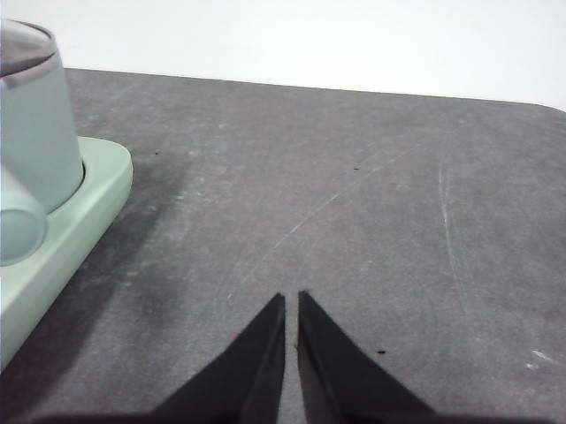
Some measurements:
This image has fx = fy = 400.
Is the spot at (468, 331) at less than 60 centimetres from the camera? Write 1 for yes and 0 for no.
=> 1
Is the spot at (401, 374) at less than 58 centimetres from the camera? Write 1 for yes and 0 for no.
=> 1
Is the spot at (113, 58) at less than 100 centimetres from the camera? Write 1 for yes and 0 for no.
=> 1
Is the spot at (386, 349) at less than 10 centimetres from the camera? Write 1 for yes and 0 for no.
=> 0
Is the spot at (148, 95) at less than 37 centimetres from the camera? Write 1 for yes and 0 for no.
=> 0
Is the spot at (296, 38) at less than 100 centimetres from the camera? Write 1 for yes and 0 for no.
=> 1
